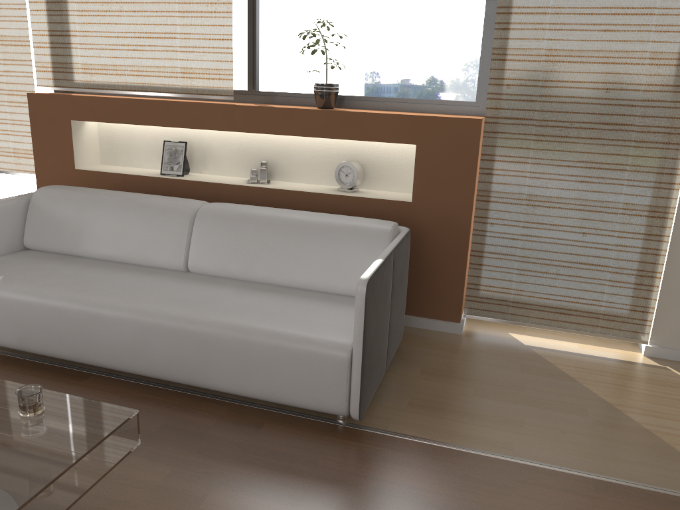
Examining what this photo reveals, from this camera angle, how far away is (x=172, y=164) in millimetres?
3757

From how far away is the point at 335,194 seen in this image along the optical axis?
3390mm

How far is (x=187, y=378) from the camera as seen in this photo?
2531 mm

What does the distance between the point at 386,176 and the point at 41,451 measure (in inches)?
94.0

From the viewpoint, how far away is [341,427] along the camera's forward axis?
2.41 meters

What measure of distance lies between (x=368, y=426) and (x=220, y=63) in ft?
7.43

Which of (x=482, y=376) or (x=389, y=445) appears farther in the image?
(x=482, y=376)

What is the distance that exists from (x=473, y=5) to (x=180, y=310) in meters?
2.25

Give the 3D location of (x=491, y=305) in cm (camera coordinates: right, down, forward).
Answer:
(87, 29, 336)

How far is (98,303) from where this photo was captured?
2600mm

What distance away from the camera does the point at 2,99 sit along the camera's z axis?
400 centimetres

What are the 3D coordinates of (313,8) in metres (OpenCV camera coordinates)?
(-0.16, -1.46, 3.49)

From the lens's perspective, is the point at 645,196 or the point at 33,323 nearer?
the point at 33,323

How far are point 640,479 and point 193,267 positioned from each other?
2.19 metres

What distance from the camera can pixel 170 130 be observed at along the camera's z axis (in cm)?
387

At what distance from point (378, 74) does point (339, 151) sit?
0.50 metres

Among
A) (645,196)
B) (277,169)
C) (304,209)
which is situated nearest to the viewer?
(645,196)

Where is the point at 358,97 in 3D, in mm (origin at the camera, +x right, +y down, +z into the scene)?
(109, -943, 3520)

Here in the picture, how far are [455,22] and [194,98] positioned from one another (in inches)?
67.0

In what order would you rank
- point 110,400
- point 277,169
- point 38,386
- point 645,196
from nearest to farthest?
point 38,386
point 110,400
point 645,196
point 277,169

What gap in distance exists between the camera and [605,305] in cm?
318

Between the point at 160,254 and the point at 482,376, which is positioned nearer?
the point at 482,376

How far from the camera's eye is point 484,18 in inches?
126
